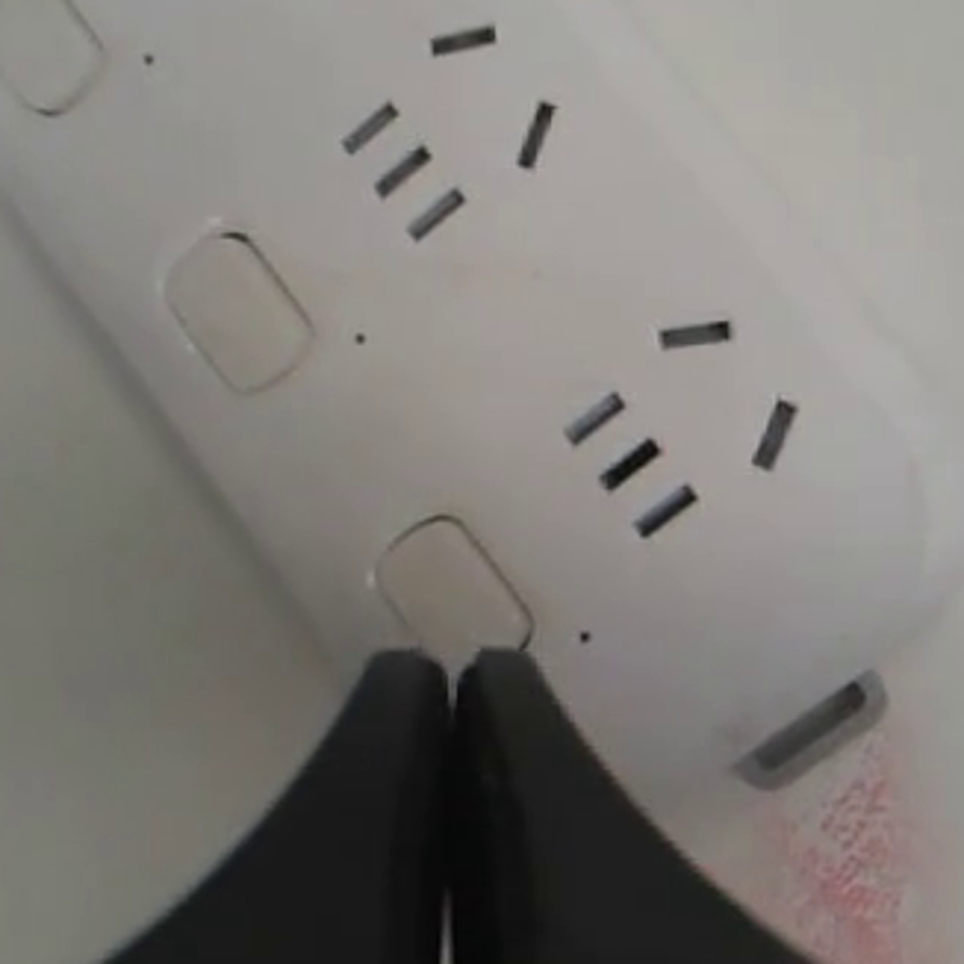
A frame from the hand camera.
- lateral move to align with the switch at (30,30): 5 centimeters to the left
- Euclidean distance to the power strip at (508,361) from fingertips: 6 centimeters
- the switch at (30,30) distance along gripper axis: 8 centimeters
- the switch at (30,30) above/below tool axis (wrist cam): 6 centimeters up
